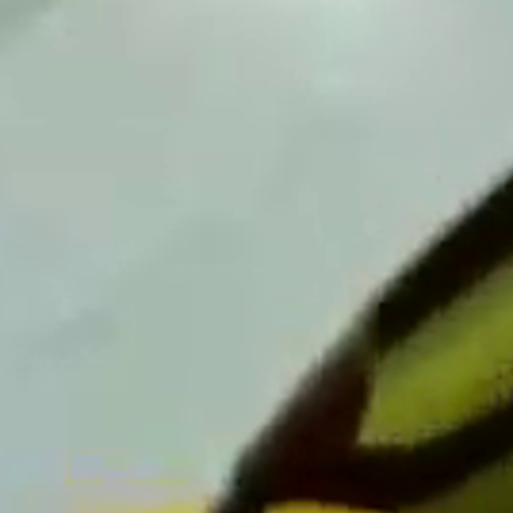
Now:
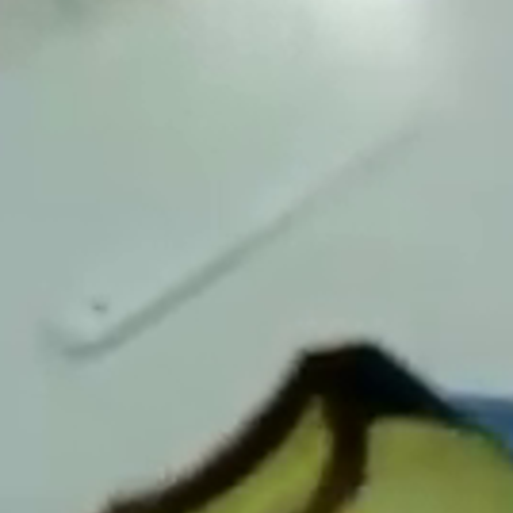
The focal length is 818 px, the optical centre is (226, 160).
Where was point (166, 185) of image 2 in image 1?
[139, 168]
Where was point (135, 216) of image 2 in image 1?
[113, 201]
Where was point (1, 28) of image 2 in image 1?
out of view
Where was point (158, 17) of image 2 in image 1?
out of view
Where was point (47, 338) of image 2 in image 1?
[44, 329]
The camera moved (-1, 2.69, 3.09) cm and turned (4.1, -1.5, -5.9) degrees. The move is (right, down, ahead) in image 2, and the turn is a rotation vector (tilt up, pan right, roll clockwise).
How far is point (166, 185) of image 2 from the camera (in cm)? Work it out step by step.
Match in image 1: (139, 168)
Lens distortion: small
Without the rotation = (139, 168) rotated by (-4.1, 1.5, 5.9) degrees = (157, 219)
Shift in y = 219 - 185 = 34 px
Pixels from centre = 219 - 160 = 59 px
Depth = (focal length × move down - pixels from centre × move ahead) / shift = (818 × 2.69 - 59 × 3.09) / 34 = (2200.42 - 182.31) / 34 = 2018.11 / 34 = 59.4 cm
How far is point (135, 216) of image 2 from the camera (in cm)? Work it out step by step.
Match in image 1: (113, 201)
Lens distortion: small
Without the rotation = (113, 201) rotated by (-4.1, 1.5, 5.9) degrees = (128, 249)
Shift in y = 249 - 216 = 33 px
Pixels from centre = 249 - 160 = 89 px
Depth = (focal length × move down - pixels from centre × move ahead) / shift = (818 × 2.69 - 89 × 3.09) / 33 = (2200.42 - 275.01) / 33 = 1925.41 / 33 = 58.3 cm
